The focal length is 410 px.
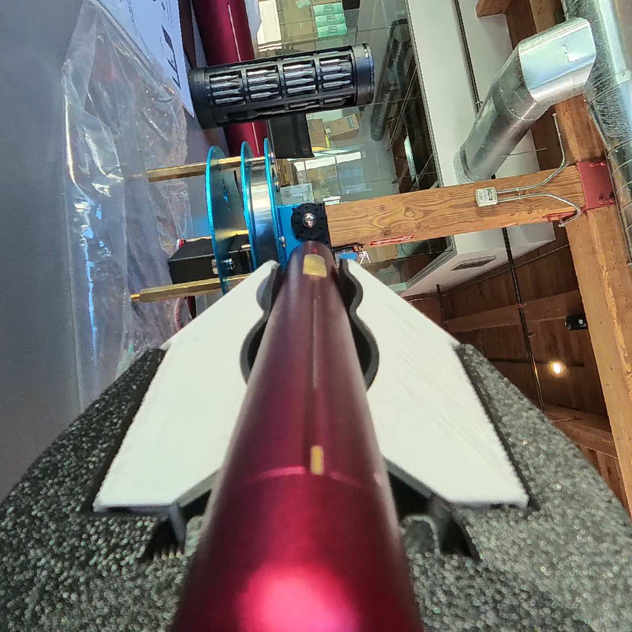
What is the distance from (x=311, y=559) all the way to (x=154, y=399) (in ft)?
0.166

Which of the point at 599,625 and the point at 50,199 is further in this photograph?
the point at 50,199

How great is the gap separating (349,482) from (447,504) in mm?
22

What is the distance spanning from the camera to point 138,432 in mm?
74

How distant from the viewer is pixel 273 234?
192 millimetres

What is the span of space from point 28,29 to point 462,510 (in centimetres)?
19.9

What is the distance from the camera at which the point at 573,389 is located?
14.519ft

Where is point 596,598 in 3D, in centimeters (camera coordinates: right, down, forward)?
(3.6, 3.6, 5.3)

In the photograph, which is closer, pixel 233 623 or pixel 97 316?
pixel 233 623

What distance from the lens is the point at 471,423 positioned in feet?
0.249

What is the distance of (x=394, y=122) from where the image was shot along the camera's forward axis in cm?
465.1

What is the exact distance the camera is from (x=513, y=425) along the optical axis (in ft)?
0.248

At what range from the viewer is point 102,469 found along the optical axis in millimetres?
68

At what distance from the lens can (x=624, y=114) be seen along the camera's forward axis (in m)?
2.385

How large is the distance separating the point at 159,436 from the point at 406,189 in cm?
500.3

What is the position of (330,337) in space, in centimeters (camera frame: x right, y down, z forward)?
(0.3, 0.4, 8.3)

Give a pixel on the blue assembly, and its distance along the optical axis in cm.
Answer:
(250, 208), 19.0 cm

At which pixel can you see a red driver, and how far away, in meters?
[303,478], 0.050 meters

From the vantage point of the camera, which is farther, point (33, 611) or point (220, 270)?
point (220, 270)
